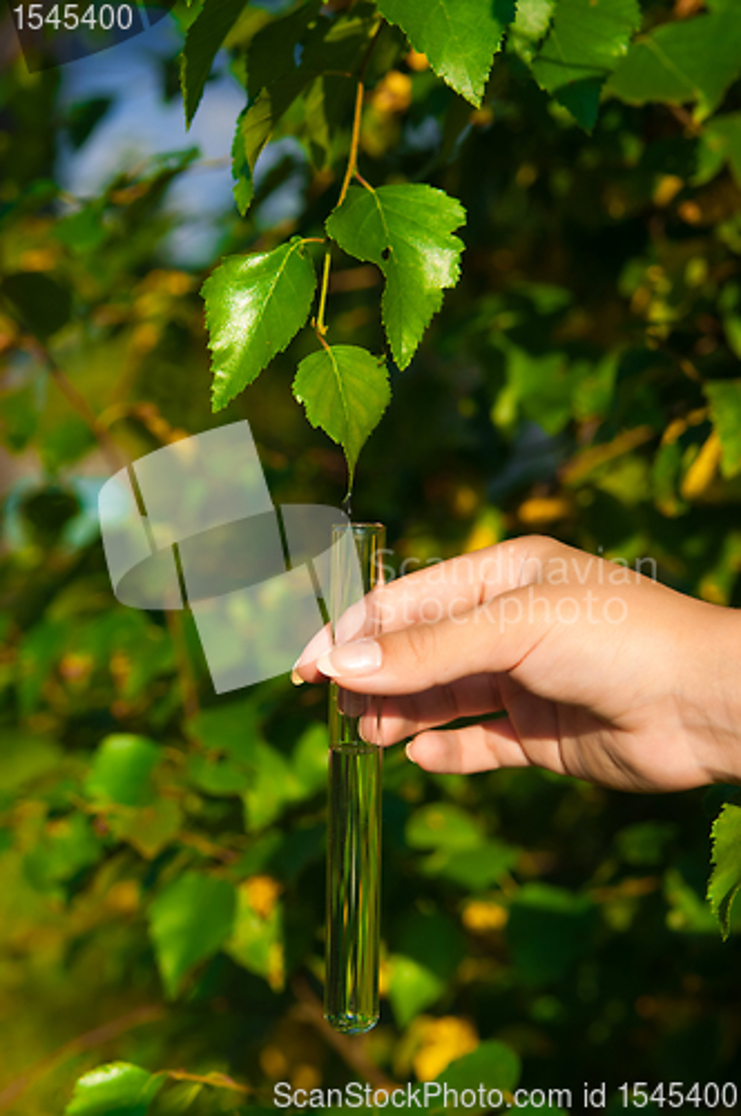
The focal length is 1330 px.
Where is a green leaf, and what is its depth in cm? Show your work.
Location: (405, 253)
Edges: (389, 186), (407, 364)
Span in pixels = √((407 − 389)² + (364 − 186)²) = 179 px
Real span ≈ 4.9 cm
Depth = focal length × real span ÷ span in pixels = 1330 × 4.9 ÷ 179 = 36.4 cm
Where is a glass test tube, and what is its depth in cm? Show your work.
Location: (351, 804)
Edges: (351, 1032), (355, 523)
Span in pixels = √((355 − 351)² + (1032 − 523)²) = 509 px
Real span ≈ 16.2 cm
Depth = focal length × real span ÷ span in pixels = 1330 × 16.2 ÷ 509 = 42.3 cm
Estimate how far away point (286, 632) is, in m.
0.62
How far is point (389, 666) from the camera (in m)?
0.42
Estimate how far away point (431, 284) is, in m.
0.35
